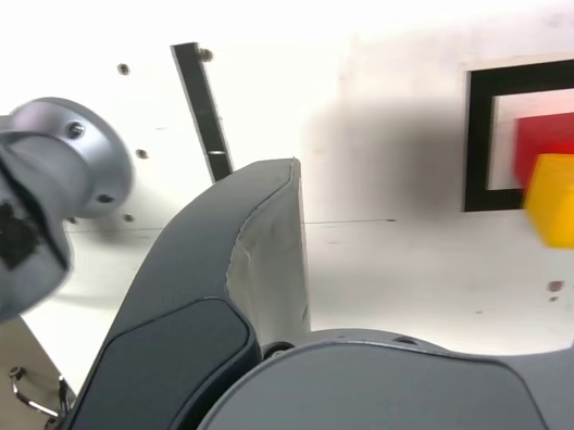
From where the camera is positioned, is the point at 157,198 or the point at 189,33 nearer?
the point at 189,33

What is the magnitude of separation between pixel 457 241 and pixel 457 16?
0.17 meters

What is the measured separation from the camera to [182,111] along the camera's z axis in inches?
12.21

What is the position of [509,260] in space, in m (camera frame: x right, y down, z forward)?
(0.177, 0.036, 0.334)

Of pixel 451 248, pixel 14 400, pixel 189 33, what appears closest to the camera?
pixel 189 33

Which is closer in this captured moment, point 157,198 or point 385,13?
point 385,13

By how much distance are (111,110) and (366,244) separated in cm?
22.6

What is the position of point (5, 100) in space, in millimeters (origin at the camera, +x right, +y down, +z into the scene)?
(-220, -90, 331)

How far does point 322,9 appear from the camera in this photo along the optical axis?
255 millimetres

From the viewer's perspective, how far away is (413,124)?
11.26 inches

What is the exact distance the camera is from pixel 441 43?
25.4 centimetres

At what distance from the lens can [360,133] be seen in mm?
296

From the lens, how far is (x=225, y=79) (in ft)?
0.95

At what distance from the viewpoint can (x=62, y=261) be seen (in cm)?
29.7

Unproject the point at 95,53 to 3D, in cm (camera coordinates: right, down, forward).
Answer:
(-13.5, -11.4, 29.7)

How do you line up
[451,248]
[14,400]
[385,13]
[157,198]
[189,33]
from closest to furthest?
[385,13], [189,33], [451,248], [157,198], [14,400]

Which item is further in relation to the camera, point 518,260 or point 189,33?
point 518,260

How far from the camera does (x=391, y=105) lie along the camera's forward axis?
0.923 feet

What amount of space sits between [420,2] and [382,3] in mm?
22

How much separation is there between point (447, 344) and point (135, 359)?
386mm

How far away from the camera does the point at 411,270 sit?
35.7cm

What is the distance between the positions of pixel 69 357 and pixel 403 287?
0.41 m

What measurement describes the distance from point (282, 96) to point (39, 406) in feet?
7.74
